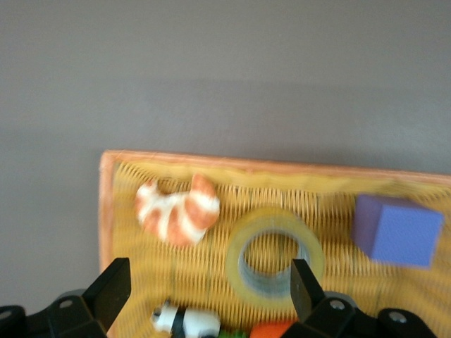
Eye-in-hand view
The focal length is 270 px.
If the gripper slid straight sideways into the tape, which side of the tape, as the camera sees it, would not take the hit, right or left?
[A] left [B] right
Answer:
[B] right
Which direction would be a mistaken instruction for sliding from the croissant over to the tape in this image, right or left?
[A] right [B] left
Answer:
[B] left
To tow the basket at (320, 193) toward the nearer side edge of the picture, do you pull it left?
[A] yes [B] no
Answer:
[B] no
